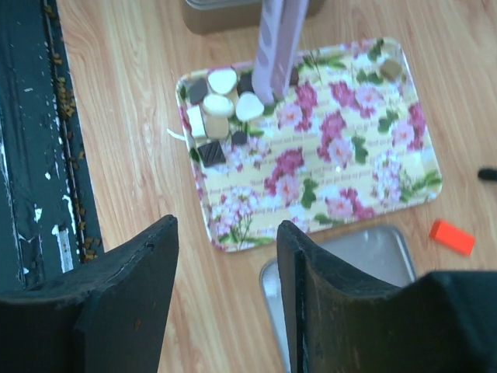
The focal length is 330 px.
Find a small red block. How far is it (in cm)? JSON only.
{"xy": [447, 235], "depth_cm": 40.5}
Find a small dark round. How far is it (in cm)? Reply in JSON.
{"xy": [239, 137], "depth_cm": 39.4}
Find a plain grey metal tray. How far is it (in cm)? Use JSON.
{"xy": [372, 248], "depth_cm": 40.4}
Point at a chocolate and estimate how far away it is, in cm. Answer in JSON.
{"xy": [212, 155], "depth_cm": 38.4}
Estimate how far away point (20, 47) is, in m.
0.391
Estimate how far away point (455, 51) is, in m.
0.452
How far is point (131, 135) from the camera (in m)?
0.393
